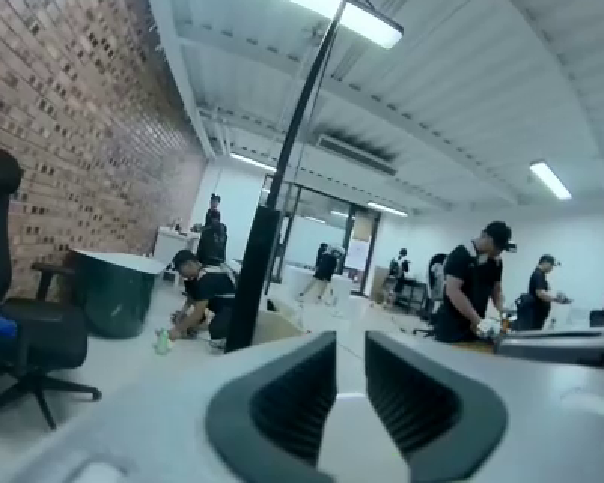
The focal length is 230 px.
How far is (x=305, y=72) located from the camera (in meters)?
1.800

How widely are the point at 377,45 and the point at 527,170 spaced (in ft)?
8.629

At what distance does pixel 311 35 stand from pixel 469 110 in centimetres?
167.1

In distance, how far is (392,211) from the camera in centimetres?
386.4

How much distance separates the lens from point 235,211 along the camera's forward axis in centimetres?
397.7

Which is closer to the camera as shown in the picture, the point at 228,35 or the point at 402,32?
the point at 402,32

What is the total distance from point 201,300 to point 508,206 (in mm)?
4538

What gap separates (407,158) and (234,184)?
292.2 centimetres

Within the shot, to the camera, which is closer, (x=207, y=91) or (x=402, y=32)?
(x=402, y=32)

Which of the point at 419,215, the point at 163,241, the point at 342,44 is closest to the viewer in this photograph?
the point at 342,44

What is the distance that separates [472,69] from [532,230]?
111.35 inches

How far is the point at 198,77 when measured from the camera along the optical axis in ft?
7.693

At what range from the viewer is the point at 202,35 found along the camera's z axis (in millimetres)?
1563

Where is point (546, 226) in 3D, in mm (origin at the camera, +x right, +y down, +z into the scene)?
(3623, -152, 2231)

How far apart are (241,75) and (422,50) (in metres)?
1.920

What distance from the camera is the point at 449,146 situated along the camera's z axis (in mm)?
2259

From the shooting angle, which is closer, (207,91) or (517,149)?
(517,149)

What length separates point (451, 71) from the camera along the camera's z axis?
1304 mm

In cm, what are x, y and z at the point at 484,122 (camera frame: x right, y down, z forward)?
(184.5, -122.1, 167.6)

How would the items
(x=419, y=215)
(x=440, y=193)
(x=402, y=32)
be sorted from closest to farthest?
(x=402, y=32)
(x=440, y=193)
(x=419, y=215)

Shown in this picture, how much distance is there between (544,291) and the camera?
1.245 metres

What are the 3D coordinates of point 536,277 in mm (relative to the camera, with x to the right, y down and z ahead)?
(2021, 370, 1348)

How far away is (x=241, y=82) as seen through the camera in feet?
7.522
